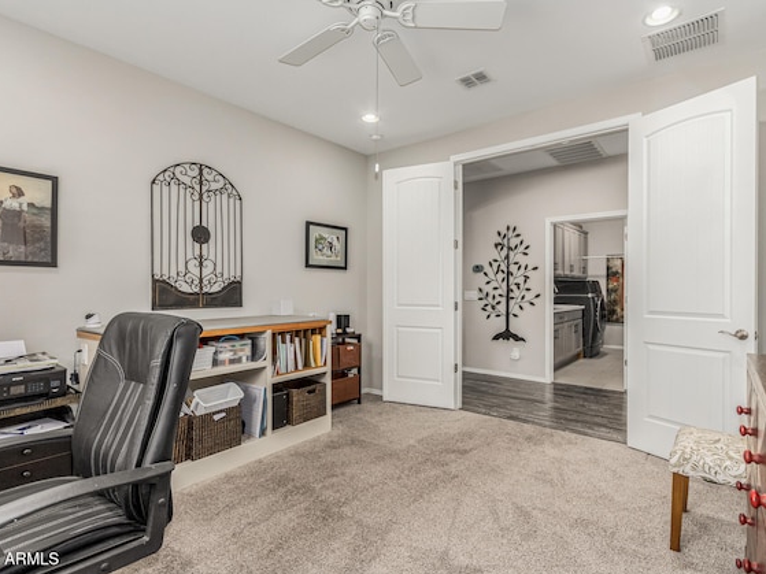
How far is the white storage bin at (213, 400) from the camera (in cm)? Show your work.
Edge pixels: (190, 406), (244, 393)
True span ≈ 35.5 cm
Span in pixels = √((244 - 190)² + (406 - 393)²) = 56 px
Focal length ≈ 430 px
Distance = focal length · true span / span in pixels = 430 · 35.5 / 56 = 272.6 cm
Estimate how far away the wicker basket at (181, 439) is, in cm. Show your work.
Edge pixels: (182, 415), (181, 463)
True span ≈ 28.5 cm
Span in pixels = √((182 - 181)² + (463 - 415)²) = 48 px
Distance = focal length · true span / span in pixels = 430 · 28.5 / 48 = 255.3 cm
